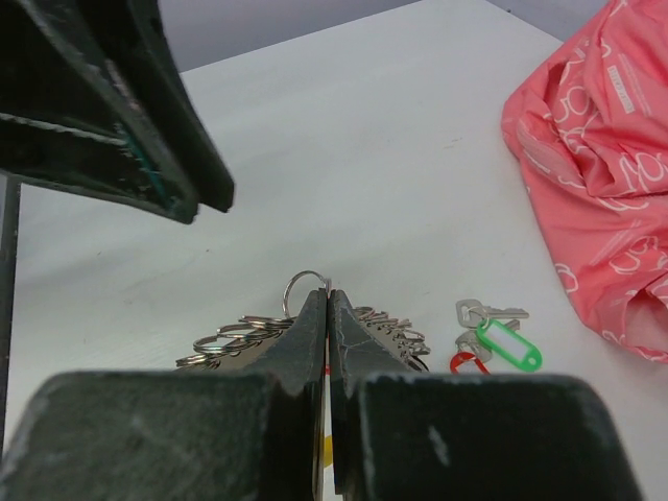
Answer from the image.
Q: What's the depth to the spot at pixel 643,373? (in cm)
A: 27.4
Q: Need to know the nearer one: the spot at pixel 527,287 or the spot at pixel 248,87.
A: spot at pixel 527,287
Q: Is distance camera to the spot at pixel 352,223 smaller than 20 centimetres? Yes or no?
A: no
